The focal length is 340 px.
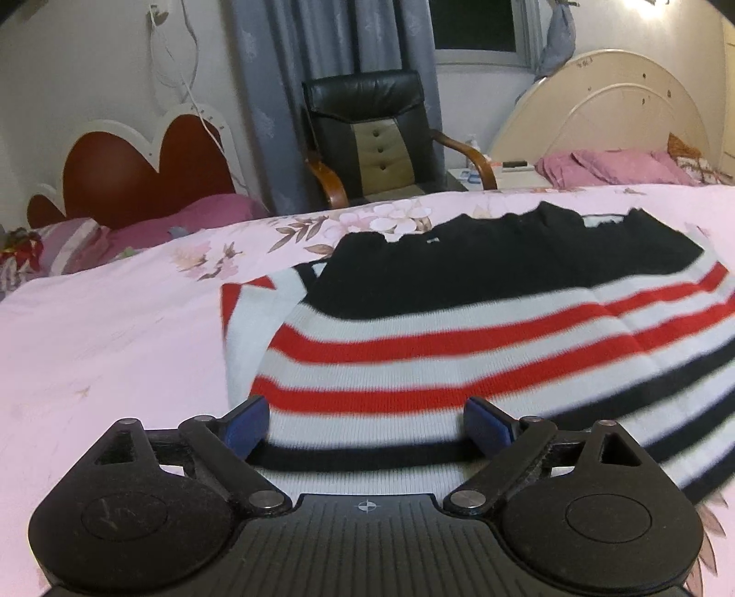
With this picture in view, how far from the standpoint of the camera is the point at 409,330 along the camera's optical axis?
21.6cm

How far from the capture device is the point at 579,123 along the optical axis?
130.4 cm

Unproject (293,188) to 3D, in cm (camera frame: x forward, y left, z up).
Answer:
(138.3, 32.2, 56.3)

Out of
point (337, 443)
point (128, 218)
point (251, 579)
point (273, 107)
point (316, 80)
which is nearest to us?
point (251, 579)

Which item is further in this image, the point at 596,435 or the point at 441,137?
the point at 441,137

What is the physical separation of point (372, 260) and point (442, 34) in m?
1.551

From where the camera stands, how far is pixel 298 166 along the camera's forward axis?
132.7cm

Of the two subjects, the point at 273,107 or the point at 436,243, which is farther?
the point at 273,107

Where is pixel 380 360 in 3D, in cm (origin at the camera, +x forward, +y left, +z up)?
(20.1, -0.7, -2.3)

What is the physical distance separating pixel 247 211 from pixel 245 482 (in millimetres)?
1429

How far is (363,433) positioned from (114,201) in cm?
175.3

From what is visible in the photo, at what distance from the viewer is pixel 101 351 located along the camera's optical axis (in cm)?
24.7

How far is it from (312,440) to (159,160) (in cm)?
159.6

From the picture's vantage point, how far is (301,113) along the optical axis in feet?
3.796

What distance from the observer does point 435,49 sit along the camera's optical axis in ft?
3.846

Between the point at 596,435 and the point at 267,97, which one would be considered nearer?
the point at 596,435

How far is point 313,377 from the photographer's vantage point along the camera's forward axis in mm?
195

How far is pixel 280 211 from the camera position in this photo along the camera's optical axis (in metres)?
1.432

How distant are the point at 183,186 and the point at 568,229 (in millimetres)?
1538

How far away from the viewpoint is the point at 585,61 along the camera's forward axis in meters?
1.081

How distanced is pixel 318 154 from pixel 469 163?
74.3 cm

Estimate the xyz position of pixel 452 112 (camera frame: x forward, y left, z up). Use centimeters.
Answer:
(135.1, -38.6, 95.8)

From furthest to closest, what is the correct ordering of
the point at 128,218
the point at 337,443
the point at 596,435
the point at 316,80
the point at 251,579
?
1. the point at 128,218
2. the point at 316,80
3. the point at 337,443
4. the point at 596,435
5. the point at 251,579
